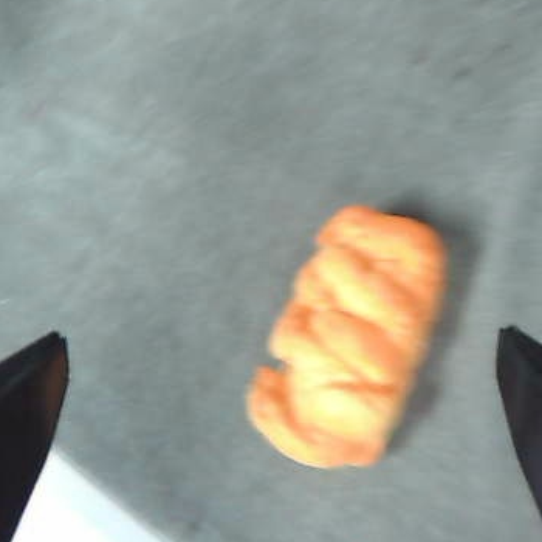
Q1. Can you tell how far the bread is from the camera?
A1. The distance between the camera and the bread comes out to 27.6 cm.

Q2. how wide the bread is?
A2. The true width of the bread is 6.1 cm.

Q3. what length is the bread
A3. From one end to the other, the bread is roughly 10.6 cm.

